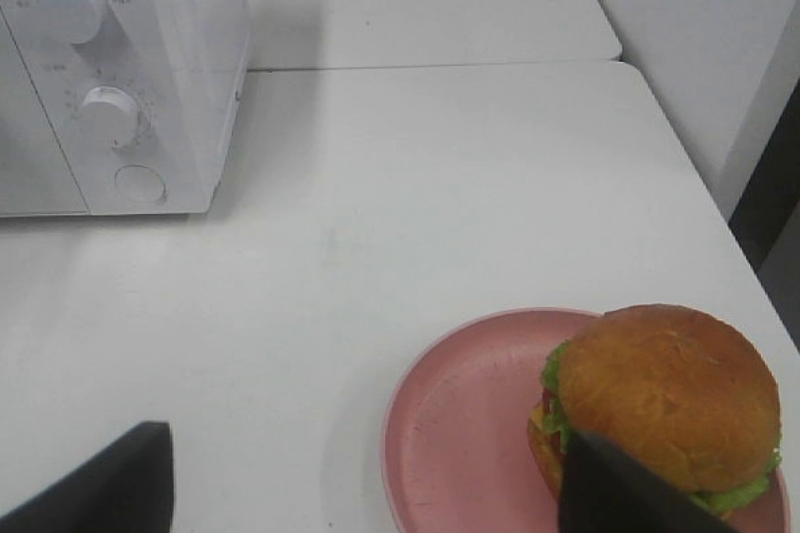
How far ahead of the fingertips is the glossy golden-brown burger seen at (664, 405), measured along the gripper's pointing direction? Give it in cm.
15.8 cm along the approach axis.
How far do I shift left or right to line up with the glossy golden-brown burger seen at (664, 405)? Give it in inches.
Looks like 5.2 in to the right.
